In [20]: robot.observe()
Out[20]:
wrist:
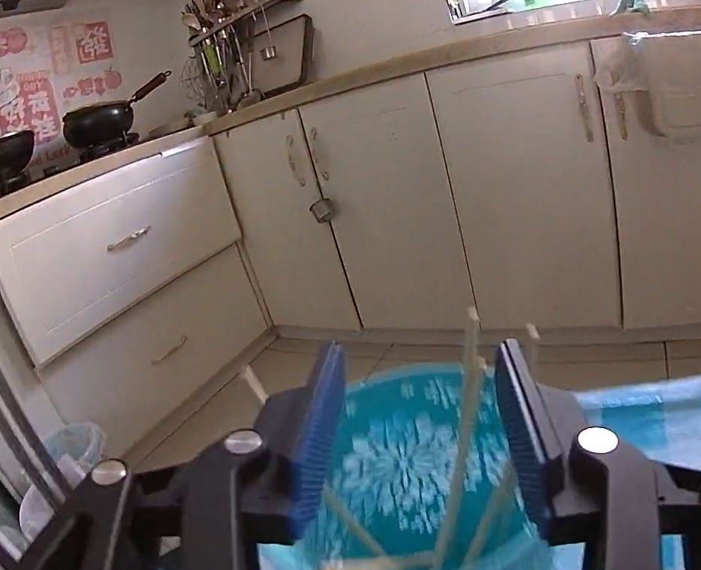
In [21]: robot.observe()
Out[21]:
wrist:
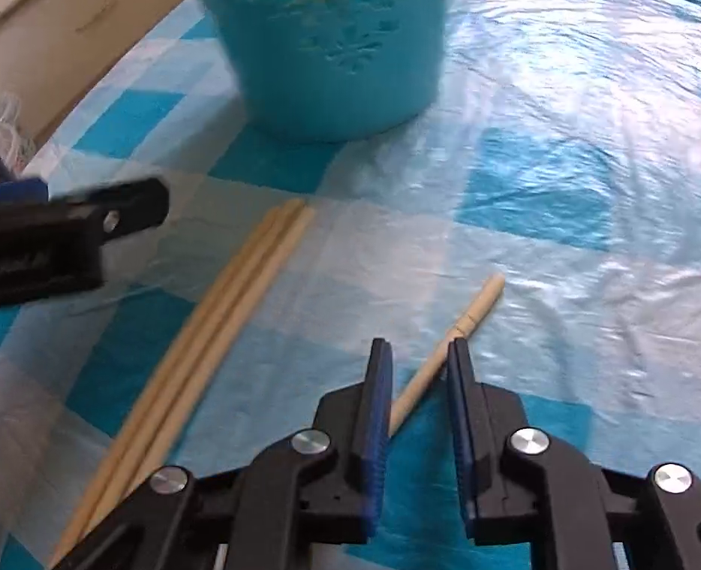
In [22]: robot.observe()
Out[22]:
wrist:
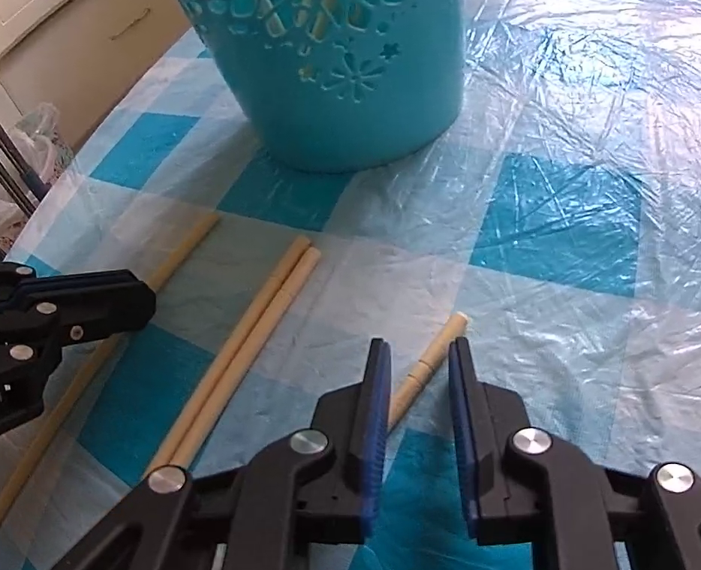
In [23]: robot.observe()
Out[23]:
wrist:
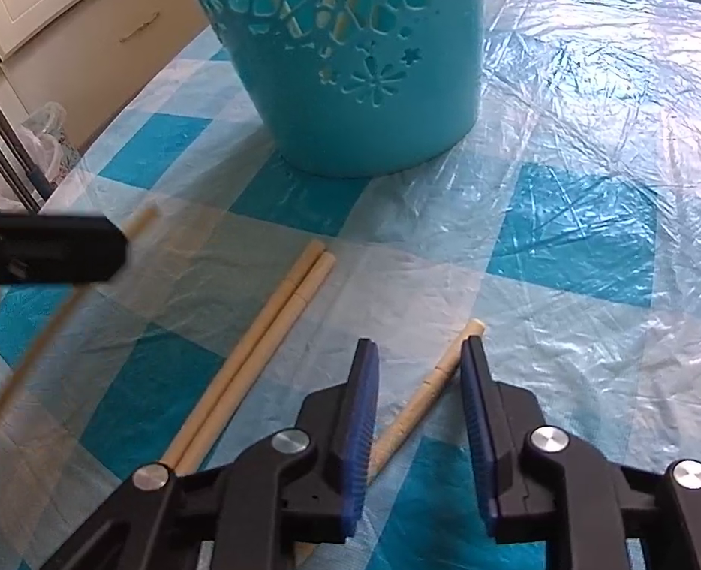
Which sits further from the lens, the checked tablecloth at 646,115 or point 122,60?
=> Point 122,60
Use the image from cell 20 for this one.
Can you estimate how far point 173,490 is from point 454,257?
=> Around 1074 millimetres
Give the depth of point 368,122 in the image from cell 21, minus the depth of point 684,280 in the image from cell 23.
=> 62 millimetres
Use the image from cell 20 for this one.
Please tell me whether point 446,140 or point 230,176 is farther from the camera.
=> Point 230,176
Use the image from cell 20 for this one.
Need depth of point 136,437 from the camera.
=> Around 1119 millimetres
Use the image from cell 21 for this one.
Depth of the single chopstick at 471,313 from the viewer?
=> Around 135 millimetres
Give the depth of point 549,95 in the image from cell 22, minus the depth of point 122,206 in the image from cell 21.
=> 47 millimetres
